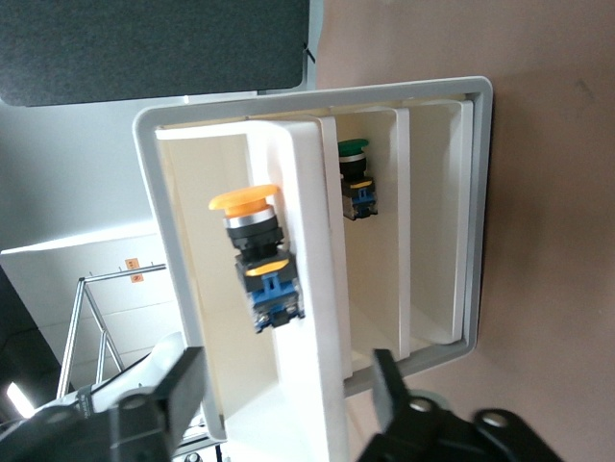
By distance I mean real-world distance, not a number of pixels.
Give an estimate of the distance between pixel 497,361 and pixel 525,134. 0.23 m
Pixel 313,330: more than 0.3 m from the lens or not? nope
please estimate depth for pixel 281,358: 0.34 m
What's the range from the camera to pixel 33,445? 0.09 m
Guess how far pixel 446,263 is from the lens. 0.40 m
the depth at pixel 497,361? 0.38 m
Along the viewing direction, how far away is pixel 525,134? 0.30 m
